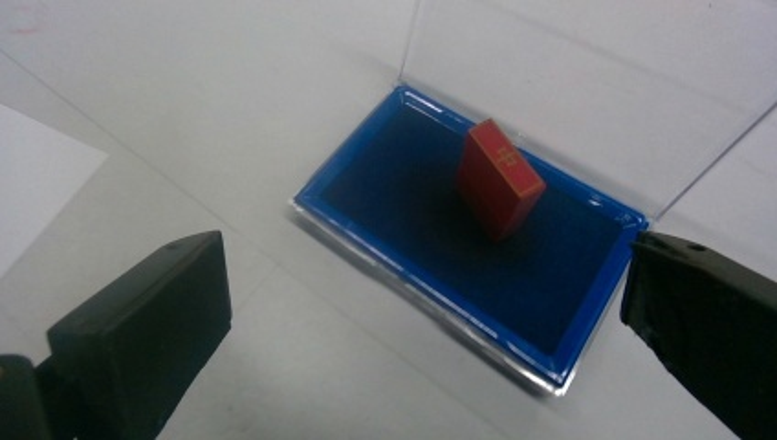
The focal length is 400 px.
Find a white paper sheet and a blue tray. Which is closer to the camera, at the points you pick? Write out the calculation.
White paper sheet: pixel (50, 164), depth ≈ 21.4 cm
Blue tray: pixel (525, 288), depth ≈ 16.1 cm
Compare the depths: 16.1 < 21.4
Closer: blue tray
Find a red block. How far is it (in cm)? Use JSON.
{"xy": [501, 184], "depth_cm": 13.8}
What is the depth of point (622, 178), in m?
0.20
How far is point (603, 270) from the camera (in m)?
0.16
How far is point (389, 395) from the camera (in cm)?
16.1
